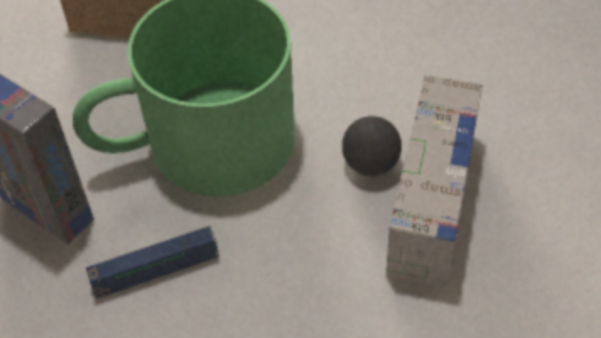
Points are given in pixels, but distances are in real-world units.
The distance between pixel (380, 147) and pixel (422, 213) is 7.1 centimetres.
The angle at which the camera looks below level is 54°.
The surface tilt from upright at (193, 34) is 0°.
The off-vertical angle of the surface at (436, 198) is 90°.
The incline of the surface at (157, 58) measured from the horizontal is 90°.
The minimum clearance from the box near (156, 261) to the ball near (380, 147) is 9.7 centimetres.
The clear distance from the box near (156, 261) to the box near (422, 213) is 10.4 centimetres.
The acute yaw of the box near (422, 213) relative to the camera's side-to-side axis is 76°.
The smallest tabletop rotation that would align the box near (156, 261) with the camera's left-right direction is 21°.
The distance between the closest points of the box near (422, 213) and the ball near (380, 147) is 0.6 centimetres.
